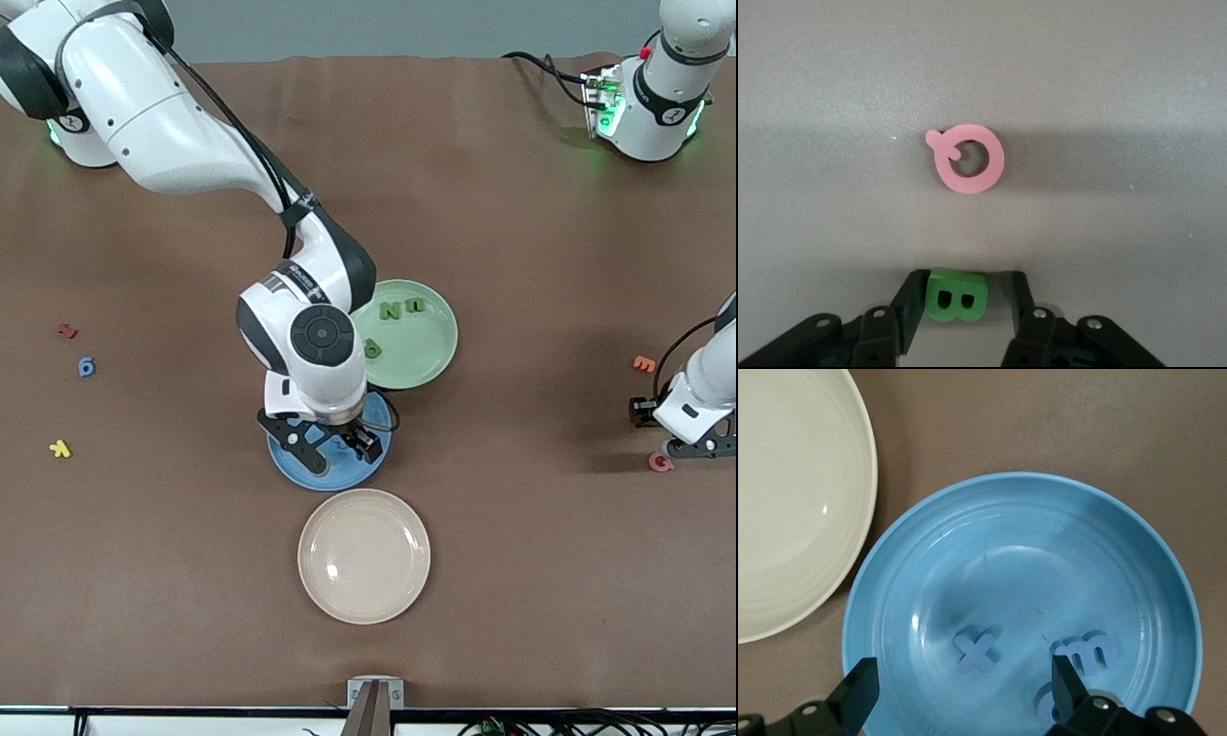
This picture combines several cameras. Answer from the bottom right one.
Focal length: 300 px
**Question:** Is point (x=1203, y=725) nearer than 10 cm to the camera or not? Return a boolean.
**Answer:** false

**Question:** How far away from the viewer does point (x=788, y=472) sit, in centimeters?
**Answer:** 18.5 cm

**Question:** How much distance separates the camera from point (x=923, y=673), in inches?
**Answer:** 7.4 in

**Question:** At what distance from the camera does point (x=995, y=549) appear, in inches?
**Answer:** 7.1 in

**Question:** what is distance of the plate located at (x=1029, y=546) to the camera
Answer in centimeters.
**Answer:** 18.0 cm

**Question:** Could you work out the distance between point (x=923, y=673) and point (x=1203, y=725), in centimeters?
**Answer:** 18.1 cm

